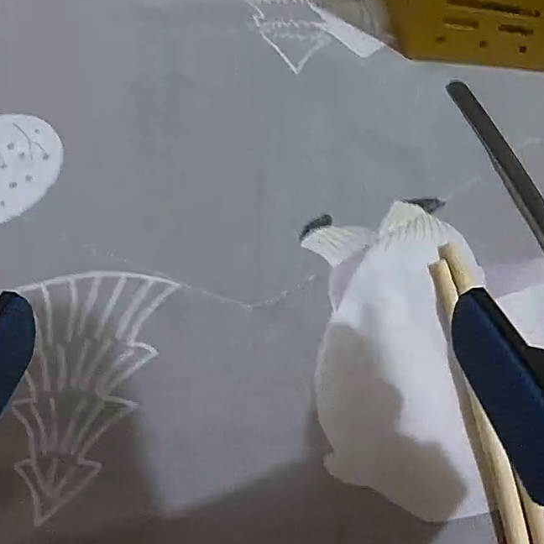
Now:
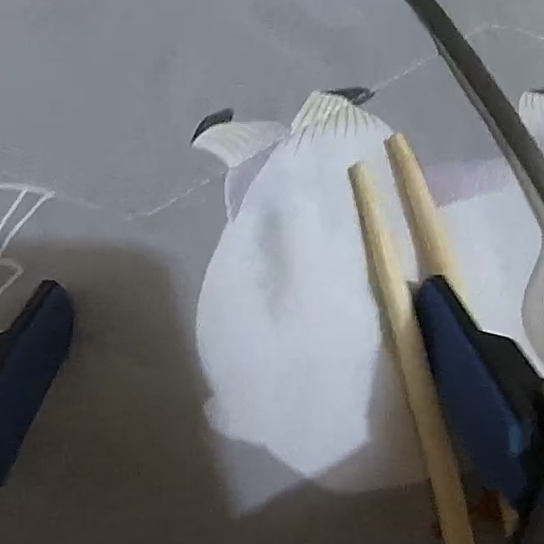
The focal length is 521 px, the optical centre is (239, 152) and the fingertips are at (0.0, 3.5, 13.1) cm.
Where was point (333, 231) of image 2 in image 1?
[418, 319]
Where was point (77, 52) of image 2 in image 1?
[184, 153]
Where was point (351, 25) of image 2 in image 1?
[421, 140]
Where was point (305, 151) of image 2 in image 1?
[392, 252]
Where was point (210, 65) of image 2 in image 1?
[306, 175]
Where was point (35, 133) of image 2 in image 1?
[154, 227]
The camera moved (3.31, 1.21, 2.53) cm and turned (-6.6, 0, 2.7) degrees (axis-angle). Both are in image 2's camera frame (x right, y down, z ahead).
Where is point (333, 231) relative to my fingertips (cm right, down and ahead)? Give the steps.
Same point in image 1: (418, 319)
Lens distortion: too large to triangulate
Depth by eye ≈ 12.5 cm
Right of the camera = (x - centre x) × depth / focal length = (333 - 239) × 12.5 / 521 = 2.3 cm
Down from the camera = (y - centre y) × depth / focal length = (231 - 152) × 12.5 / 521 = 1.9 cm
Offset = (right, down, depth) - fingertips = (2.3, 1.9, 12.5) - (0.0, 3.5, 13.1) = (2.3, -1.6, -0.6) cm
Is that point where the fingertips would close? maybe
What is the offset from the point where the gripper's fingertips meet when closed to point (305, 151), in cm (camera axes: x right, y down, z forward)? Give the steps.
Same point in image 1: (392, 252)
Lens distortion: too large to triangulate
Depth by eye ≈ 14.0 cm
Right of the camera = (x - centre x) × depth / focal length = (305 - 239) × 14.0 / 521 = 1.8 cm
Down from the camera = (y - centre y) × depth / focal length = (151 - 152) × 14.0 / 521 = 0.0 cm
Offset = (right, down, depth) - fingertips = (1.8, 0.0, 14.0) - (0.0, 3.5, 13.1) = (1.8, -3.5, 0.9) cm
Is that point where the fingertips would close? no
